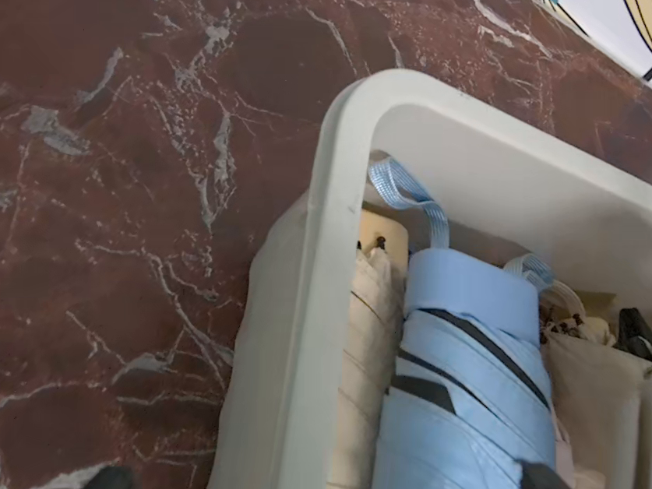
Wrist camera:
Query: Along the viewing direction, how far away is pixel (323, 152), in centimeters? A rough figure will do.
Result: 15 cm, roughly.
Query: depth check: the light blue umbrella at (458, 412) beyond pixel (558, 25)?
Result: No.
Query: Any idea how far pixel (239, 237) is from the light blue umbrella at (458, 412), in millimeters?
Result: Just about 156 mm.
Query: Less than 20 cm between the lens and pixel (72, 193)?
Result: No.
